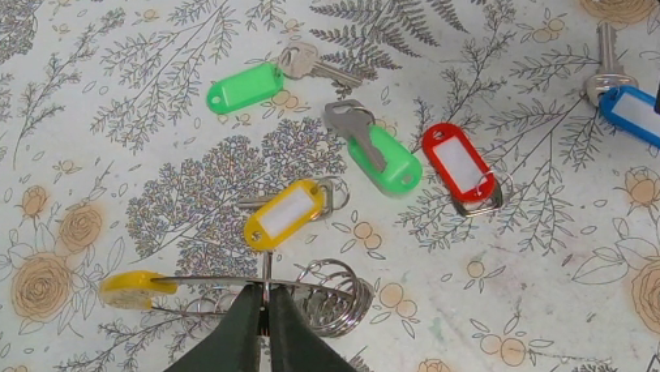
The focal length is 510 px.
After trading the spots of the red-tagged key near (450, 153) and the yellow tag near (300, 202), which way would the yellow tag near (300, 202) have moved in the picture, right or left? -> right
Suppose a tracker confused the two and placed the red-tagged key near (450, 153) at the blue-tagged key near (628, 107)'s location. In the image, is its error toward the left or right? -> right
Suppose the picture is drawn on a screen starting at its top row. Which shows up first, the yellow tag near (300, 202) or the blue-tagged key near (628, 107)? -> the blue-tagged key
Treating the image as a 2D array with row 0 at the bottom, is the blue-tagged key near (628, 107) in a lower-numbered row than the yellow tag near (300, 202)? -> no
